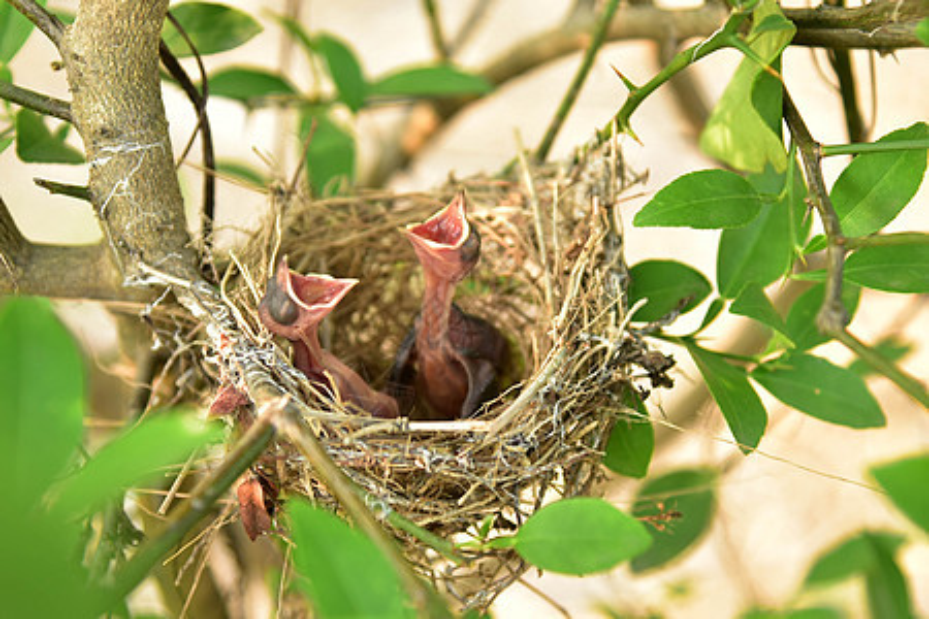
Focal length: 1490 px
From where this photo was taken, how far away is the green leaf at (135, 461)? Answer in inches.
11.8
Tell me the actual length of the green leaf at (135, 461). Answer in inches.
1.4
